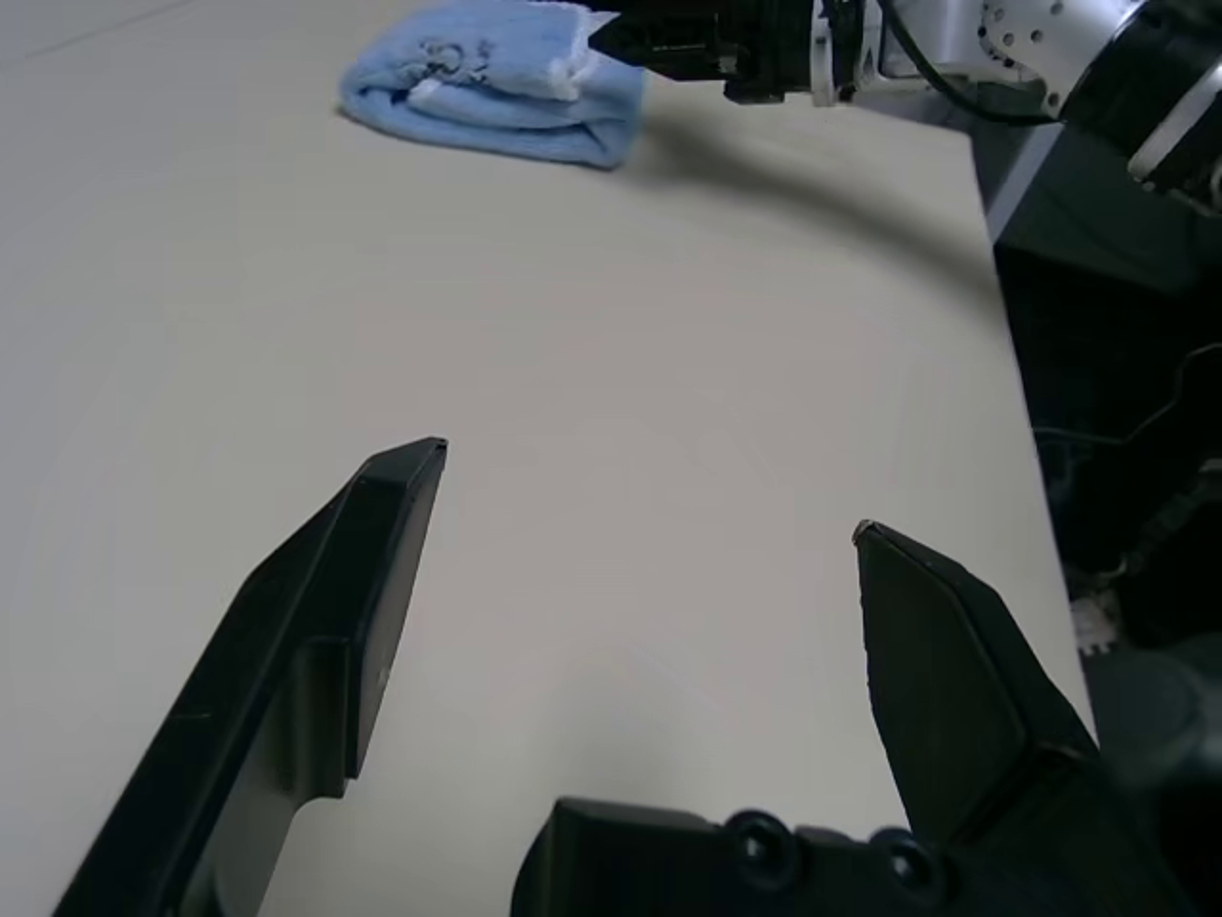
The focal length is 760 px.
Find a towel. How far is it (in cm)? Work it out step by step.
Position in the image: (503, 86)
Opposite edges: (365, 53), (643, 95)
Apparent size = √((643 − 365)² + (95 − 53)²) = 281 px
Actual size ≈ 17.4 cm
Distance = focal length × actual size ÷ apparent size = 760 × 17.4 ÷ 281 = 47.1 cm
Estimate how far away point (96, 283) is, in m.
0.32
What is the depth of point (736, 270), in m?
0.39
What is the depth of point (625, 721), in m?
0.21
